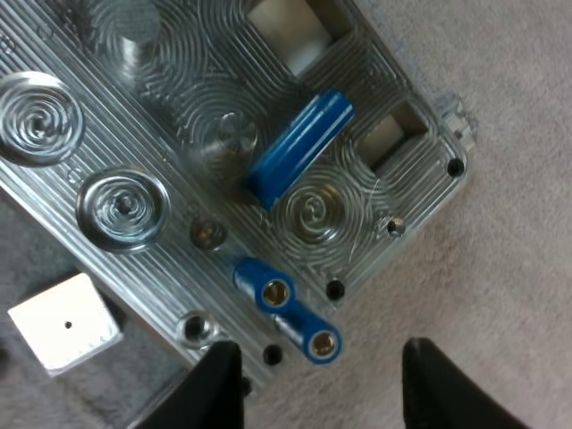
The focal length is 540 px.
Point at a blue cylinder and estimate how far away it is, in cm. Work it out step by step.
Position in the image: (324, 118)
Edges: (254, 194), (343, 96)
Apparent size = sqrt((343 - 254)**2 + (194 - 96)**2) = 132 px
Physical size ~ 6.1 cm
Distance = focal length * physical size / apparent size = 540 * 6.1 / 132 = 25.0 cm
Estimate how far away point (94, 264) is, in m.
0.246
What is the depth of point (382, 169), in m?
0.287
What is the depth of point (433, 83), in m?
0.354
